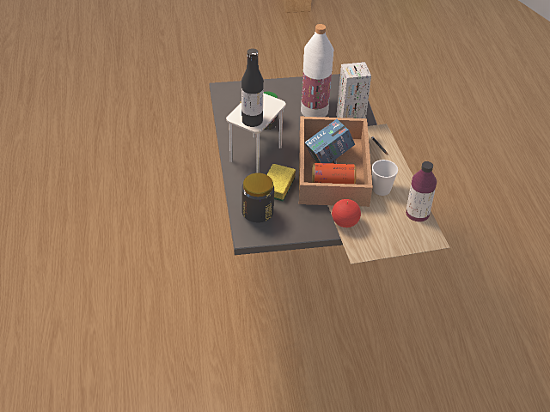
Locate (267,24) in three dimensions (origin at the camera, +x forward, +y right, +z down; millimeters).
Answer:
(4674, -41, -1021)

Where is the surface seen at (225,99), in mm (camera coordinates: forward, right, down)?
(2680, -159, -345)

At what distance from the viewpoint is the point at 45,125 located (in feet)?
13.148

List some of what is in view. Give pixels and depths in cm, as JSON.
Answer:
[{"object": "bottle", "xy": [317, 75], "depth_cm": 249.8}, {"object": "can", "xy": [333, 173], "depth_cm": 234.9}]

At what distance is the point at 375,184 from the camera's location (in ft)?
7.744

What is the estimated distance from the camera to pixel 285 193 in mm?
2360

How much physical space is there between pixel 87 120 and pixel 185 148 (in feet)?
1.723

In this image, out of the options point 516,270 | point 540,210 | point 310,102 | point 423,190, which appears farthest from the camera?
point 540,210

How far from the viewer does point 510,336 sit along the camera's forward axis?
3.189 meters

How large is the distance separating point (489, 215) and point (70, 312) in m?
1.822

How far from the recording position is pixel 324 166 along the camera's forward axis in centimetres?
235.8

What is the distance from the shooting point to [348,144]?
7.995 ft

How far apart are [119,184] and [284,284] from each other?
0.930 m

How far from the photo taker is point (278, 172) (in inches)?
94.10

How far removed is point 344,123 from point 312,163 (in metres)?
0.163

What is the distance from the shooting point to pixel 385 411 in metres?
2.946

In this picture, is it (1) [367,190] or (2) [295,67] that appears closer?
(1) [367,190]

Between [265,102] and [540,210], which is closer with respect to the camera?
[265,102]
